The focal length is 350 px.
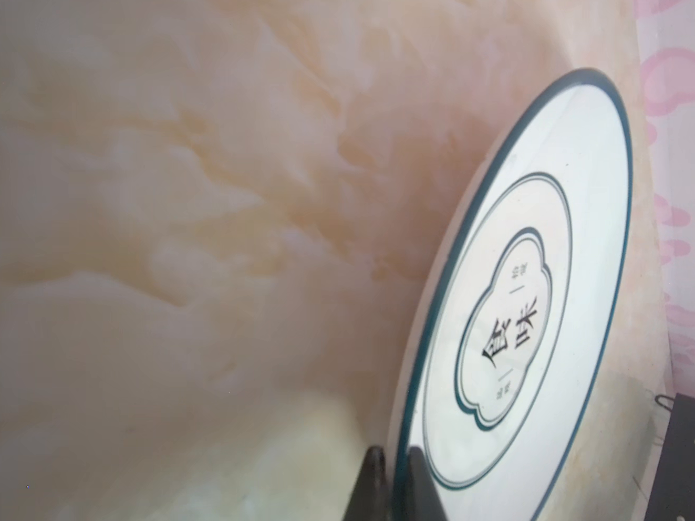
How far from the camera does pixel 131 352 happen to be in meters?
0.078

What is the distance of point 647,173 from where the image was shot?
0.932 feet

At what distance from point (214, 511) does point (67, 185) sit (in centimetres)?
7.7

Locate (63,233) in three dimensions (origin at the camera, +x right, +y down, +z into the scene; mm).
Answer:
(-50, -4, 70)

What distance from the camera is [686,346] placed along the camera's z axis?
0.517 m

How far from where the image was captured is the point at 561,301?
17.8 centimetres

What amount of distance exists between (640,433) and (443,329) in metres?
0.527

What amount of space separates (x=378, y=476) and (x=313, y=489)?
1.59 inches

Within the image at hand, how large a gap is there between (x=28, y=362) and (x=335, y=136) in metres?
0.077

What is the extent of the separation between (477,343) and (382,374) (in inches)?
1.71

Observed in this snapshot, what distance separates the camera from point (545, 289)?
165mm

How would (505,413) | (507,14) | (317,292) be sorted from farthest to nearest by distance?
(505,413)
(507,14)
(317,292)

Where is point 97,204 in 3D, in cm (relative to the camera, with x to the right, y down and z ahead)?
(-4.5, -1.0, 7.2)

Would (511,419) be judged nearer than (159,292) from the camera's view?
No

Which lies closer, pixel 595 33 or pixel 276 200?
pixel 276 200

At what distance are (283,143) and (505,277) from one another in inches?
3.97

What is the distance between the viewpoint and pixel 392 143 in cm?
11.0

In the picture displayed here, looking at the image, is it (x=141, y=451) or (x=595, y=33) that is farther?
(x=595, y=33)

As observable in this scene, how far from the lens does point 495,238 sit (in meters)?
0.128

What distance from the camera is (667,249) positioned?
15.40 inches

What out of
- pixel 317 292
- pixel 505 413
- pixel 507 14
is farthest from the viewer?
pixel 505 413

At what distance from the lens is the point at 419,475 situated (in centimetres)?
7.8

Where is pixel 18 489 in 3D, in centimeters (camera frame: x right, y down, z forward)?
(-5.9, 3.9, 7.1)
